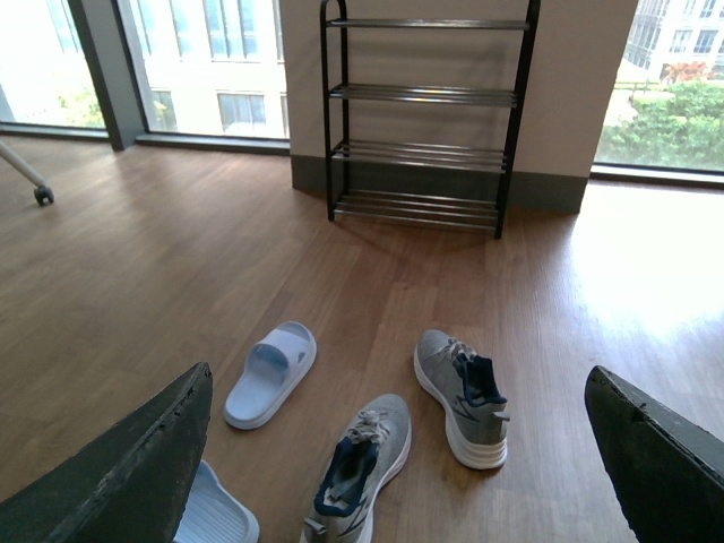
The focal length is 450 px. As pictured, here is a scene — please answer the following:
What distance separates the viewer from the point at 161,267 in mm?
1130

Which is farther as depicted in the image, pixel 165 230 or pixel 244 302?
pixel 165 230

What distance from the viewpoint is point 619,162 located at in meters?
1.71

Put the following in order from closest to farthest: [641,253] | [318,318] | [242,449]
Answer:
1. [242,449]
2. [318,318]
3. [641,253]

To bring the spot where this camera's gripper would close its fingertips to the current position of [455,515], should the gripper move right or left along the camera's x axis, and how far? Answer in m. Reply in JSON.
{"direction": "right", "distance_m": 0.116}

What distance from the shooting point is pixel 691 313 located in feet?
3.17

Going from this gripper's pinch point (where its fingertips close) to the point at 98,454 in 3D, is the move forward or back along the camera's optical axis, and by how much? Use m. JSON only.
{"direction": "back", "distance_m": 0.030}

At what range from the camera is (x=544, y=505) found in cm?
60.9

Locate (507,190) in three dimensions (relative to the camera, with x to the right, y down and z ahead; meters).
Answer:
(0.415, -0.247, 1.286)

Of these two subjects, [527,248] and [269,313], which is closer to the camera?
[269,313]

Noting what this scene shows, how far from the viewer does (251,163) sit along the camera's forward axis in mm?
1812

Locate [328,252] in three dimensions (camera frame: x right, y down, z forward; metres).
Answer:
(-0.089, -0.063, 1.186)

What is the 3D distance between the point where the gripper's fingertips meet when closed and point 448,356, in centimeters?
64.5

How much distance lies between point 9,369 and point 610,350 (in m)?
1.14

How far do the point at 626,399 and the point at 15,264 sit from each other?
1.42m

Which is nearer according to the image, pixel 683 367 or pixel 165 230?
pixel 683 367

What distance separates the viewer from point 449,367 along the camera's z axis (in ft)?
2.33

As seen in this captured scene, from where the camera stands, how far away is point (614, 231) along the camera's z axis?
129.7cm

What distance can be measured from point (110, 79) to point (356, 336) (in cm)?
168.7

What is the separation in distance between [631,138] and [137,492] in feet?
6.47

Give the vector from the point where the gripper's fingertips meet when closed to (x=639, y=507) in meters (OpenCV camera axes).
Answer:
(0.044, 0.020, -0.018)

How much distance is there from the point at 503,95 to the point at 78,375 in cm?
119.4

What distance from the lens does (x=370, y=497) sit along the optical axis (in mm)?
550

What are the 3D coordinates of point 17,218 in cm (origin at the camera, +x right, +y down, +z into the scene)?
(-105.4, -17.7, 136.2)

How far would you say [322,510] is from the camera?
20.17 inches

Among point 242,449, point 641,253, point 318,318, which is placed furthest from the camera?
point 641,253

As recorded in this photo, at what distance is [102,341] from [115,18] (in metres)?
1.58
